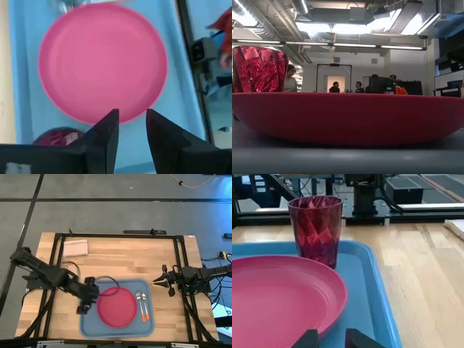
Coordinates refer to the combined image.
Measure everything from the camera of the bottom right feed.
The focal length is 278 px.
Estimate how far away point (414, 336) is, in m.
0.33
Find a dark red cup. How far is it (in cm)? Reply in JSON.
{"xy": [315, 226], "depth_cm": 42.1}
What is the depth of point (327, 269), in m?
0.40
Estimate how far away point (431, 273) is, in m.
0.46
